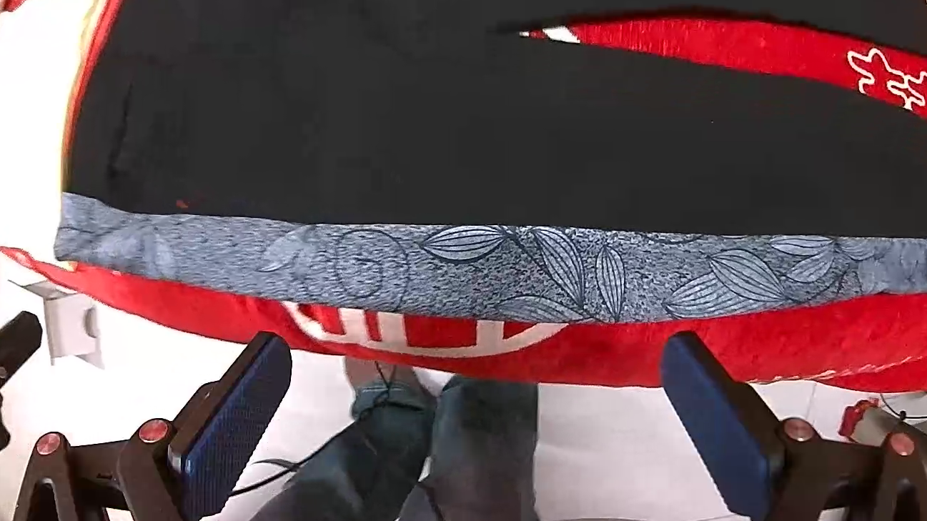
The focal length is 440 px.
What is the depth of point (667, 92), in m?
0.240
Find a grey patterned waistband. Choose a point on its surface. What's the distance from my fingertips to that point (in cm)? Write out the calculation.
Where the fingertips would meet: pixel (480, 329), depth ≈ 12.9 cm
Grey patterned waistband: pixel (479, 272), depth ≈ 25.9 cm
Forward = object depth − fingertip depth = 25.9 − 12.9 = 13.0 cm
Right of the fingertips ≈ 0.0 cm
Down from the fingertips ≈ 0.1 cm
Distance = √(forward² + right² + down²) = √(13.0² + 0.0² + 0.1²) = 13.0 cm
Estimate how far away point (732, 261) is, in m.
0.236
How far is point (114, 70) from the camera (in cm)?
27.2
